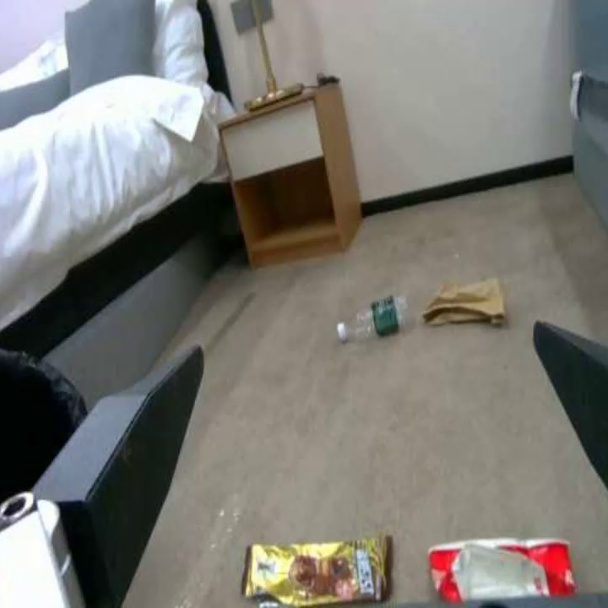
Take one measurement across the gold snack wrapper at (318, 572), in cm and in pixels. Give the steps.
Real size ≈ 20.2 cm
Opposite edges: (243, 577), (389, 568)
Size in the image = √((389 − 243)² + (577 − 568)²) = 146 px
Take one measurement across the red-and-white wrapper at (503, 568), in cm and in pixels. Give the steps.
Real size ≈ 15.7 cm
Opposite edges: (430, 573), (570, 564)
Size in the image = √((570 − 430)² + (573 − 564)²) = 140 px
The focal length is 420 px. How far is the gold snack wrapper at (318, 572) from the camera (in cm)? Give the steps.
Distance from the camera = focal length × real size ÷ size in the image = 420 × 20.2 ÷ 146 = 58.1 cm
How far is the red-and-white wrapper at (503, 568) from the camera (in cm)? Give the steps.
Distance from the camera = focal length × real size ÷ size in the image = 420 × 15.7 ÷ 140 = 47.1 cm
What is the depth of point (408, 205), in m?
1.740
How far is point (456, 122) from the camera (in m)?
1.595
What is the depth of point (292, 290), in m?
1.387
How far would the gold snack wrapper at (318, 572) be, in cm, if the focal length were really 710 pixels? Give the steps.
Distance from the camera = focal length × real size ÷ size in the image = 710 × 20.2 ÷ 146 = 98.2 cm
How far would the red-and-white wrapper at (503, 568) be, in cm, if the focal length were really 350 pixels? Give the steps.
Distance from the camera = focal length × real size ÷ size in the image = 350 × 15.7 ÷ 140 = 39.2 cm
